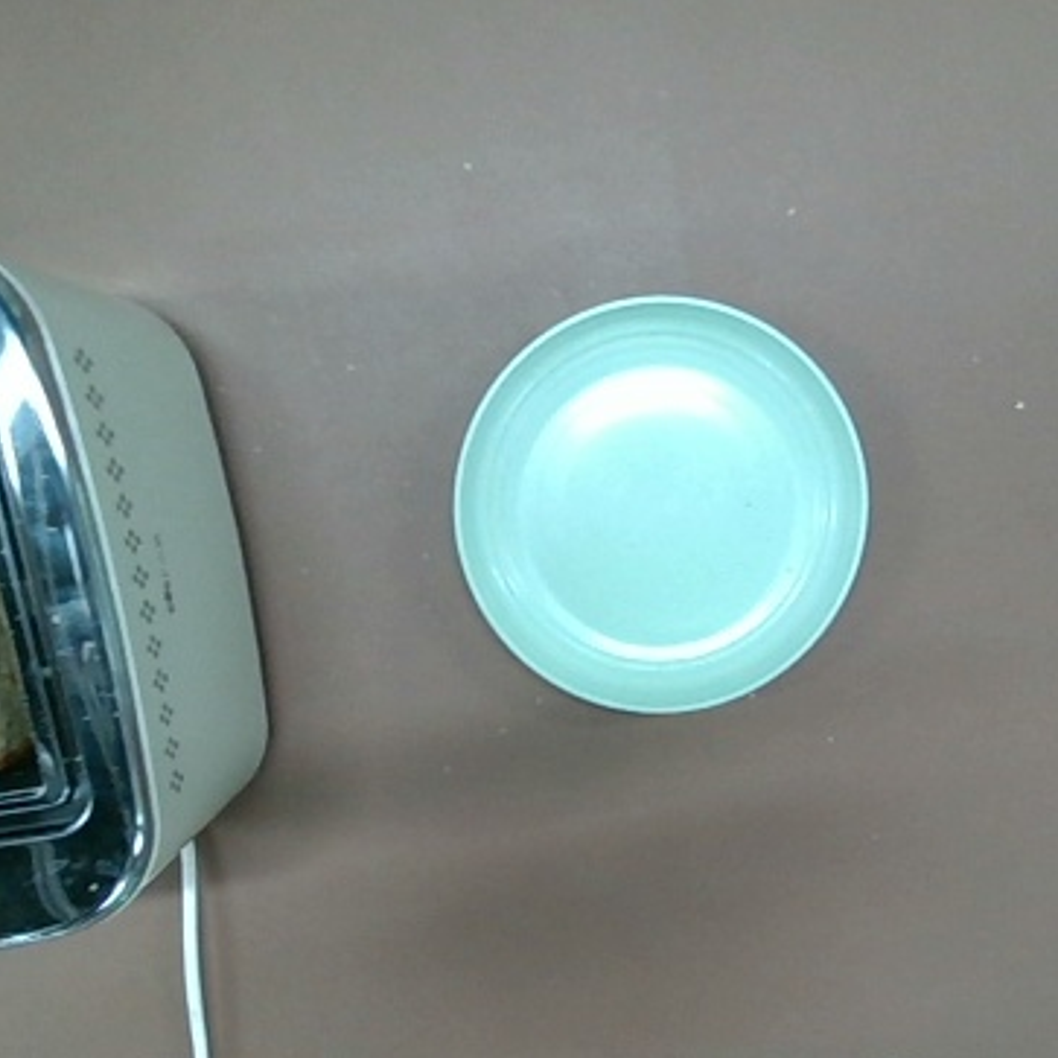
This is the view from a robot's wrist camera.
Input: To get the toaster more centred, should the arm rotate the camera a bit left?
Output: Yes.
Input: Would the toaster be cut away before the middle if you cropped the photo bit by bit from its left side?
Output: Yes.
